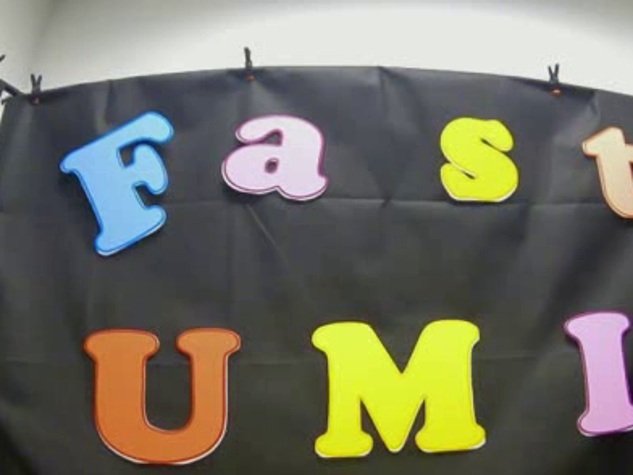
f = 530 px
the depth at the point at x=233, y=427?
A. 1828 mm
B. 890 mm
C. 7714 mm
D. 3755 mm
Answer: B.
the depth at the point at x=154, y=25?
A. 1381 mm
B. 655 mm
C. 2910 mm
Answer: A.
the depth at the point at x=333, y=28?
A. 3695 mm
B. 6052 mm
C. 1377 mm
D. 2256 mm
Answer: C.
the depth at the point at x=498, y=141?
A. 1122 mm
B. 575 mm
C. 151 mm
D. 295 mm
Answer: A.
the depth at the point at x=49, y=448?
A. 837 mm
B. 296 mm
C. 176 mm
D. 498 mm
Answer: A.
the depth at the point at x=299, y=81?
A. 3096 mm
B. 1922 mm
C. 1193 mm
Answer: C.
